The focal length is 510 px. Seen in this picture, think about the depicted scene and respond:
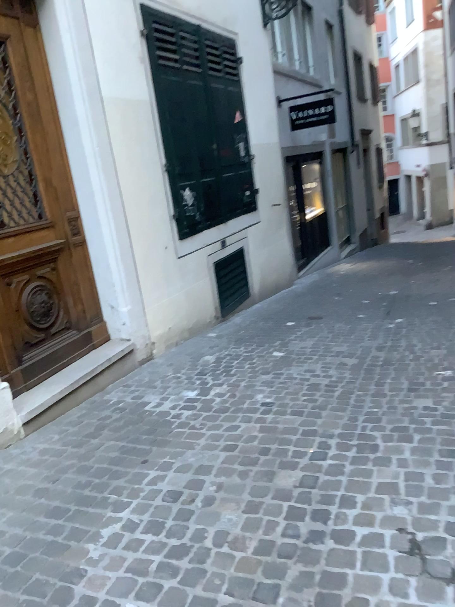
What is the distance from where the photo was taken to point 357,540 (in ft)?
5.86

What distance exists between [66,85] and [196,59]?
1772 mm

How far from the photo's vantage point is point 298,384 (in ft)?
11.0

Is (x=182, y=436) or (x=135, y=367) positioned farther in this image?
(x=135, y=367)

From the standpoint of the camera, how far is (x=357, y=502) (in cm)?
199

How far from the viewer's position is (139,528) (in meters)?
2.01

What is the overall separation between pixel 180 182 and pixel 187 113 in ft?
2.27

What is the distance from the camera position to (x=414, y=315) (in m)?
4.82

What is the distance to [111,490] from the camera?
90.5 inches

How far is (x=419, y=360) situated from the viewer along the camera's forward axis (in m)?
3.57

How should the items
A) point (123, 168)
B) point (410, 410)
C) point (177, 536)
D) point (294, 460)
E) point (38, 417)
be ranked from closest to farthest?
point (177, 536), point (294, 460), point (410, 410), point (38, 417), point (123, 168)

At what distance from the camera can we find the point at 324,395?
3102 mm

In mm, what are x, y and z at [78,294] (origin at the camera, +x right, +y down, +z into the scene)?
(-1102, -21, 3758)

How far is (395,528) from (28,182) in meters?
2.94

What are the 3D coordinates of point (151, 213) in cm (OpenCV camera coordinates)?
(-63, -70, 426)

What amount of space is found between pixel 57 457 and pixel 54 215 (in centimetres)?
171

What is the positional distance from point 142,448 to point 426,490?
4.60ft

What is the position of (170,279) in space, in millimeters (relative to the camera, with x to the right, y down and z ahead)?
(-498, -152, 4508)

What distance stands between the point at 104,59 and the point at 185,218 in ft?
4.92

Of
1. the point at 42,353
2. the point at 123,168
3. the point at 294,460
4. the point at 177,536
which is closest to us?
the point at 177,536

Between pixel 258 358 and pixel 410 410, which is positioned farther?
pixel 258 358

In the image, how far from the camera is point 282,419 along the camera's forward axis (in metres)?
2.83

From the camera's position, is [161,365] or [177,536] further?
[161,365]
